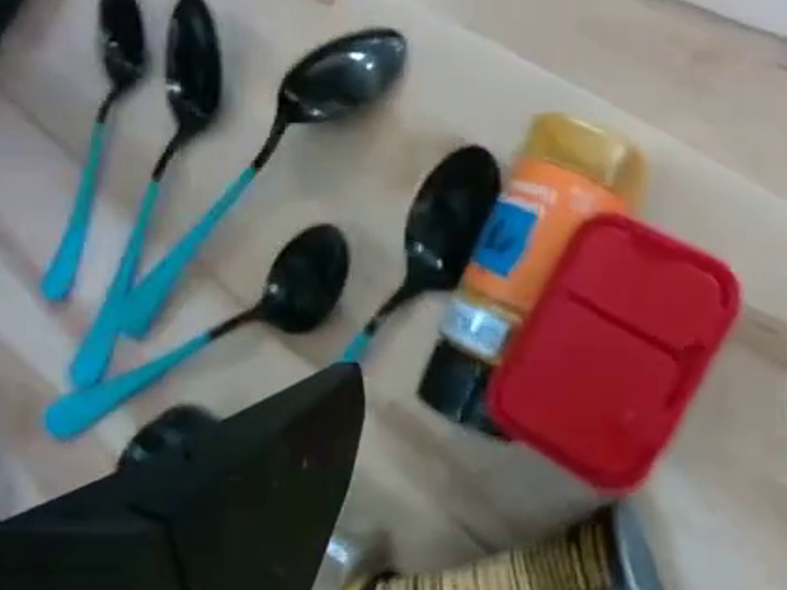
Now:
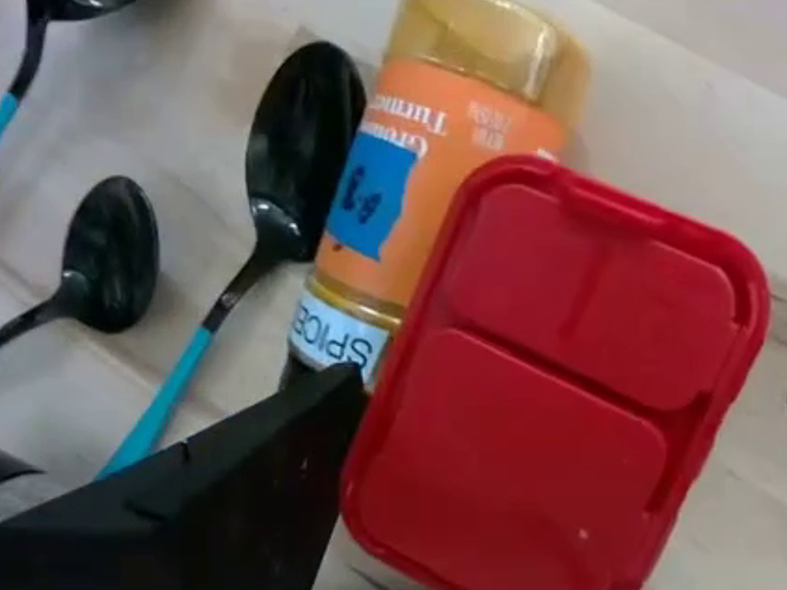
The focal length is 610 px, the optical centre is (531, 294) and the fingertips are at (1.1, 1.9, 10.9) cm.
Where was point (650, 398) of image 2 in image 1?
[668, 341]
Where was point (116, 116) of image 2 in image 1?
[319, 185]
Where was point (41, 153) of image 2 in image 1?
[263, 209]
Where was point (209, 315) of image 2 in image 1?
[369, 323]
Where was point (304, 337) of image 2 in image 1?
[452, 329]
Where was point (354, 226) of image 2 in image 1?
[493, 257]
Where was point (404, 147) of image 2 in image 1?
[530, 211]
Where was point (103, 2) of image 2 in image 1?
[323, 113]
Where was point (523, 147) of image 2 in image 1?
[609, 210]
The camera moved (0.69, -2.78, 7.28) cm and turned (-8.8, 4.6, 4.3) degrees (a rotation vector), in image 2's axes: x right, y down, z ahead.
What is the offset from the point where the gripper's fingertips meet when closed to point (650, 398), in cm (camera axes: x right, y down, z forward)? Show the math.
In image 1: (668, 341)
Lens distortion: small
Without the rotation = (668, 341) rotated by (8.8, -4.6, -4.3) degrees = (617, 239)
Parallax in y = 239 − 398 = -159 px
Pixels from centre = 239 − 294 = -55 px
Depth = (focal length × move down − pixels from centre × move ahead) ÷ parallax = (610 × (-2.78) − (-55) × 7.28) ÷ (-159) = (-1695.8 − (-400.4)) ÷ (-159) = -1295.4 ÷ (-159) = 8.1 cm
Right of the camera = (x − centre x) × depth ÷ focal length = (650 − 531) × 8.1 ÷ 610 = 1.6 cm
Down from the camera = (y − centre y) × depth ÷ focal length = (398 − 294) × 8.1 ÷ 610 = 1.4 cm
Offset = (right, down, depth) − fingertips = (1.6, 1.4, 8.1) − (1.1, 1.9, 10.9) = (0.5, -0.5, -2.8) cm
Between the fingers? maybe
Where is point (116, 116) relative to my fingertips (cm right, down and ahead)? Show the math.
In image 1: (319, 185)
Lens distortion: small
Without the rotation = (319, 185) rotated by (8.8, -4.6, -4.3) degrees = (241, 99)
Parallax in x = 241 − 116 = 125 px
Pixels from centre = 241 − 531 = -290 px
Depth = (focal length × move right − pixels from centre × move ahead) ÷ parallax = (610 × 0.69 − (-290) × 7.28) ÷ 125 = (420.9 − (-2111.2)) ÷ 125 = 2532.1 ÷ 125 = 20.3 cm
Right of the camera ≈ -14.0 cm
Down from the camera ≈ -6.0 cm
Offset = (right, down, depth) − fingertips = (-14.0, -6.0, 20.3) − (1.1, 1.9, 10.9) = (-15.1, -7.9, 9.4) cm
Between the fingers? no
